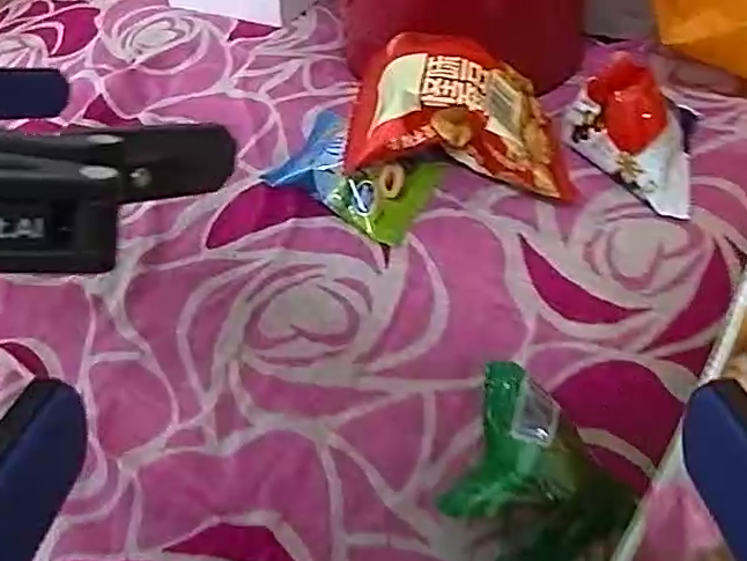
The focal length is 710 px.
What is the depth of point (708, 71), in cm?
33.5
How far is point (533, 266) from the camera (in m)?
0.263
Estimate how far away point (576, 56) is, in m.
0.362
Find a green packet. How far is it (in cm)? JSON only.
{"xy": [527, 482], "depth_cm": 17.6}
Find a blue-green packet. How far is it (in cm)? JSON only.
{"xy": [370, 189], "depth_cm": 28.2}
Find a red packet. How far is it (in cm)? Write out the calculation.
Location: (458, 119)
Endpoints: (356, 101), (551, 124)
Apparent size = √((551 - 356)² + (124 - 101)²) = 196 px
Physical size ≈ 8.3 cm
Distance from the camera = focal length · physical size / apparent size = 710 · 8.3 / 196 = 30.1 cm
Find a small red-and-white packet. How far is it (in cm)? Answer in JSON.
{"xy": [627, 125], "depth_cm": 26.9}
